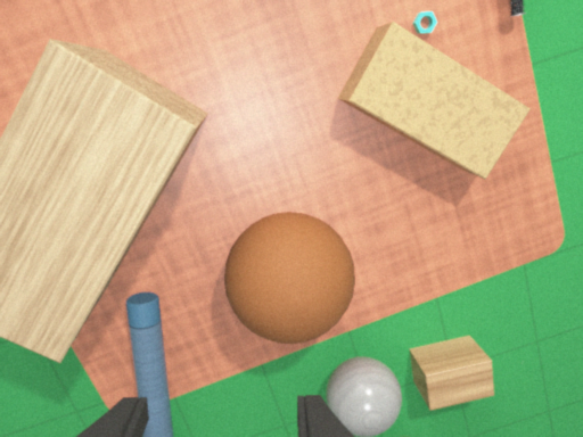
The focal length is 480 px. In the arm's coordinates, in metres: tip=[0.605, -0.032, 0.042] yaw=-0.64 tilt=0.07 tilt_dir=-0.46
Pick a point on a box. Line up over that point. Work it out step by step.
Box: at (433, 100)
Spot straight below the gripper: (229, 287)
Offset right in the image ≈ 0.096 m
Offset up in the image ≈ 0.083 m
Image right, in the arm's axes = (cos(yaw), sin(yaw)) = (cos(-0.64), sin(-0.64)) = (0.802, -0.597)
Image up, in the arm's axes = (-sin(yaw), cos(yaw)) = (0.597, 0.802)
Move = offset right * image right + offset up * image up = 0.096 * (0.802, -0.597) + 0.083 * (0.597, 0.802) = (0.127, 0.009) m
Goal = tip + move = (0.605, -0.032) + (0.127, 0.009) = (0.732, -0.023) m
Length of the move = sqrt(0.127^2 + 0.009^2) = 0.127 m
Already lined up (within 0.02 m)? 0.127 >= 0.02, so no
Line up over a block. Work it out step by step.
Block: at (80, 186)
Spot straight below the gripper: (229, 287)
Offset right in the image ≈ -0.051 m
Offset up in the image ≈ 0.055 m
Image right, in the arm's axes = (cos(yaw), sin(yaw)) = (cos(-0.64), sin(-0.64)) = (0.802, -0.597)
Image up, in the arm's axes = (-sin(yaw), cos(yaw)) = (0.597, 0.802)
Move = offset right * image right + offset up * image up = -0.051 * (0.802, -0.597) + 0.055 * (0.597, 0.802) = (-0.008, 0.075) m
Goal = tip + move = (0.605, -0.032) + (-0.008, 0.075) = (0.597, 0.043) m
Length of the move = sqrt((-0.008)^2 + 0.075^2) = 0.075 m
Already lined up (within 0.02 m)? 0.075 >= 0.02, so no
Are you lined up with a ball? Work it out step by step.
Ball: at (289, 278)
Spot straight below the gripper: (229, 287)
Offset right in the image ≈ 0.027 m
Offset up in the image ≈ 0.011 m
Image right, in the arm's axes = (cos(yaw), sin(yaw)) = (cos(-0.64), sin(-0.64)) = (0.802, -0.597)
Image up, in the arm's axes = (-sin(yaw), cos(yaw)) = (0.597, 0.802)
Move = offset right * image right + offset up * image up = 0.027 * (0.802, -0.597) + 0.011 * (0.597, 0.802) = (0.028, -0.007) m
Goal = tip + move = (0.605, -0.032) + (0.028, -0.007) = (0.633, -0.039) m
Length of the move = sqrt(0.028^2 + (-0.007)^2) = 0.029 m
Lined up (within 0.02 m)? 0.029 >= 0.02, so no
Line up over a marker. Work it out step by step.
Marker: at (150, 361)
Spot straight below the gripper: (229, 287)
Offset right in the image ≈ -0.044 m
Offset up in the image ≈ -0.054 m
Image right, in the arm's axes = (cos(yaw), sin(yaw)) = (cos(-0.64), sin(-0.64)) = (0.802, -0.597)
Image up, in the arm's axes = (-sin(yaw), cos(yaw)) = (0.597, 0.802)
Move = offset right * image right + offset up * image up = -0.044 * (0.802, -0.597) + (-0.054) * (0.597, 0.802) = (-0.068, -0.017) m
Goal = tip + move = (0.605, -0.032) + (-0.068, -0.017) = (0.537, -0.049) m
Length of the move = sqrt((-0.068)^2 + (-0.017)^2) = 0.070 m
Already lined up (within 0.02 m)? 0.070 >= 0.02, so no
